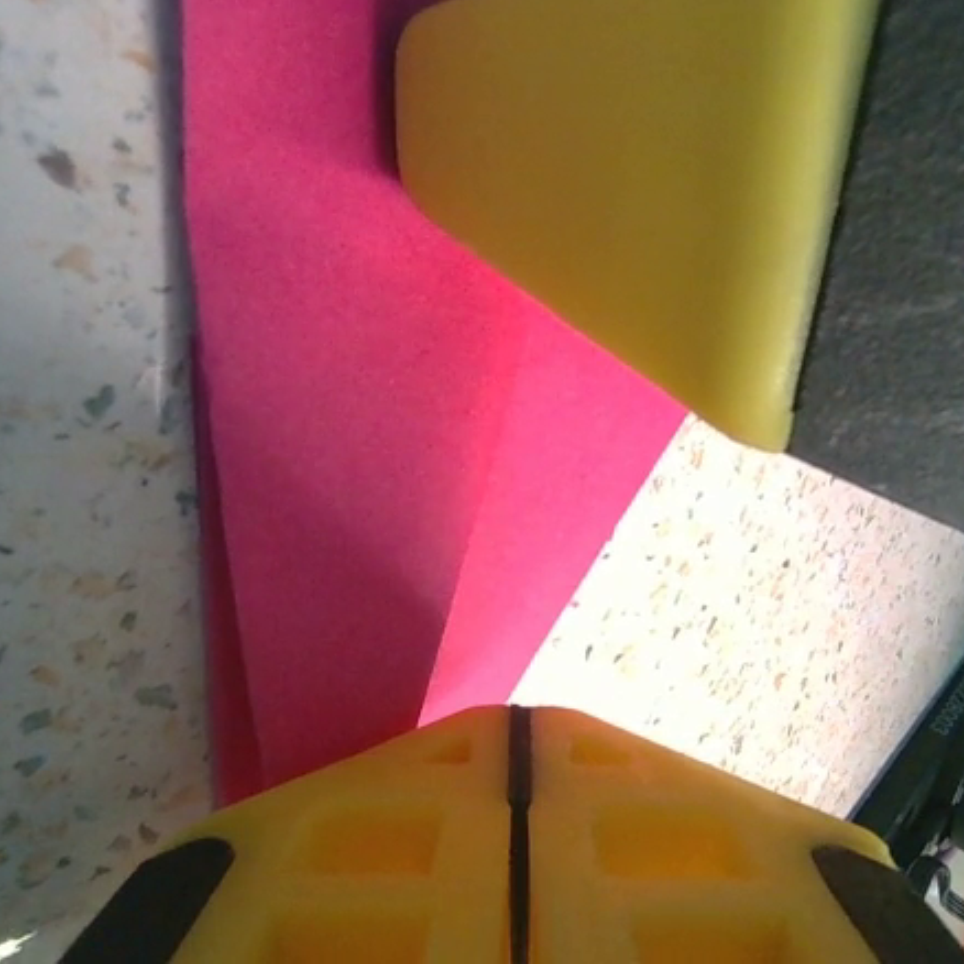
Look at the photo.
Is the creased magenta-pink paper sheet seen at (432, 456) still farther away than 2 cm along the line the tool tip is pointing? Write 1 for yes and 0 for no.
0
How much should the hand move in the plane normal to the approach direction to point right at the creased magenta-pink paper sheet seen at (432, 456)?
left: 0.9 cm / up: 3.1 cm
